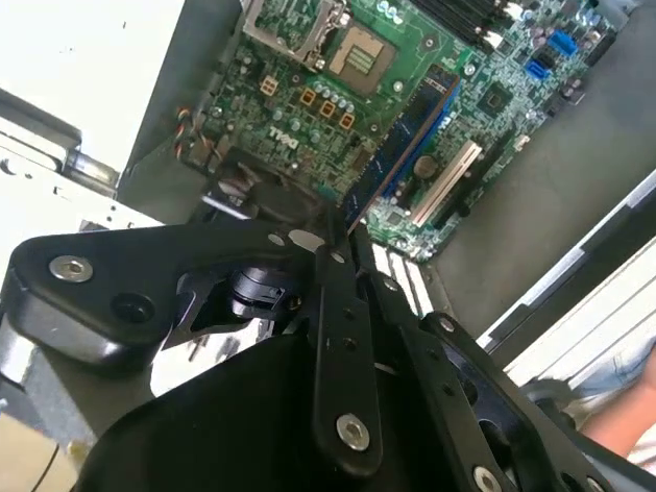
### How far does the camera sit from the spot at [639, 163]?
approximately 246 mm

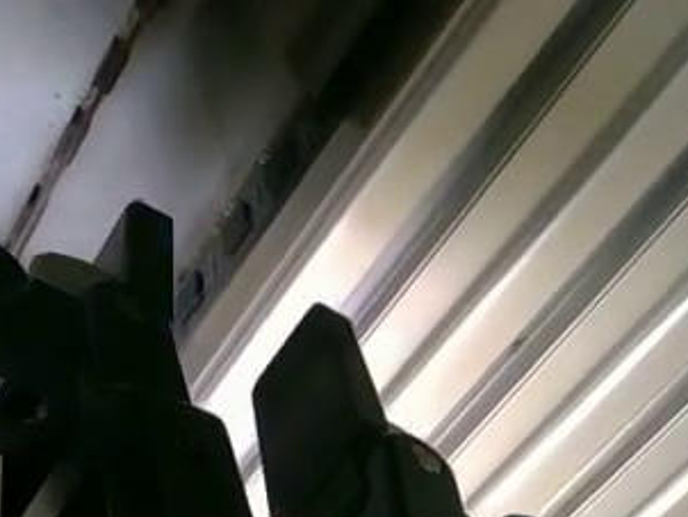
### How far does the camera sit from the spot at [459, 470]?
approximately 232 mm

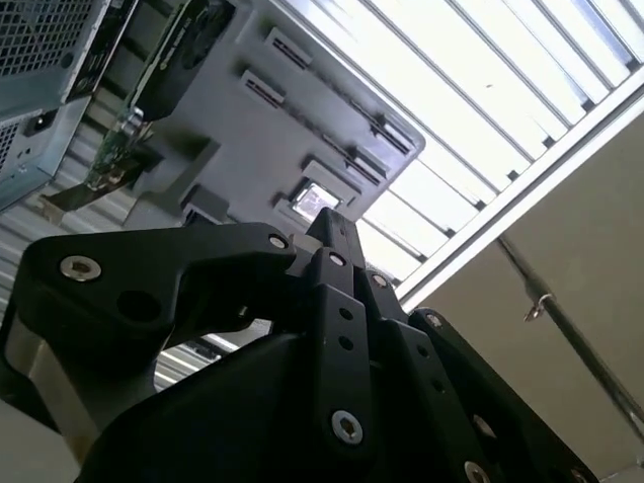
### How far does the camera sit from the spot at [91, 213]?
approximately 396 mm

